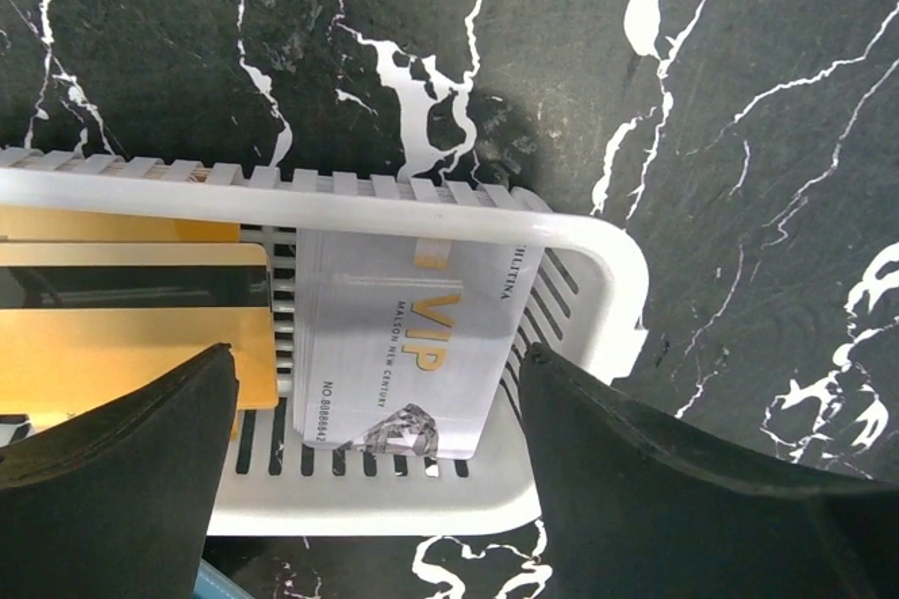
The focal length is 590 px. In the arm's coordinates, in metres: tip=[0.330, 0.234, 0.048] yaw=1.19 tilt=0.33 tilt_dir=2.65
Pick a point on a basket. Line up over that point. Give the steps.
Basket: at (296, 490)
Where the gripper would land: (374, 331)
Error right in the picture ≈ -0.025 m
Error up in the picture ≈ -0.049 m
Picture right, in the arm's axes = (cos(yaw), sin(yaw)) = (cos(1.19), sin(1.19)) = (0.372, 0.928)
Picture up, in the arm's axes = (-sin(yaw), cos(yaw)) = (-0.928, 0.372)
Move = error right * picture right + error up * picture up = -0.025 * (0.372, 0.928) + (-0.049) * (-0.928, 0.372) = (0.036, -0.041) m
Target = tip + move = (0.330, 0.234) + (0.036, -0.041) = (0.366, 0.193) m
Length of the move = sqrt(0.036^2 + (-0.041)^2) = 0.055 m
Already lined up (within 0.02 m)? 0.055 >= 0.02, so no
